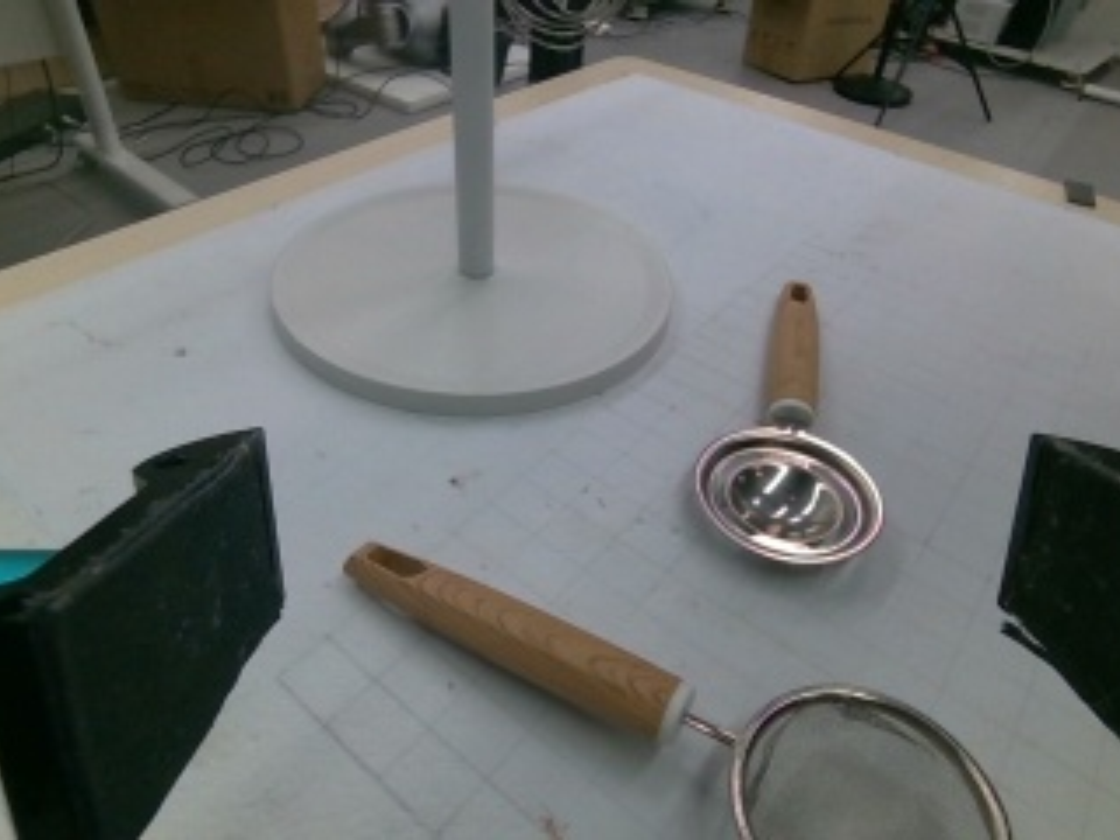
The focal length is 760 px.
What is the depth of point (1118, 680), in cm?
6.5
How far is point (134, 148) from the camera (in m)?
1.934
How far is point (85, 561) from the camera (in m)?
0.061
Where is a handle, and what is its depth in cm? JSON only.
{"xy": [530, 642], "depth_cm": 22.9}
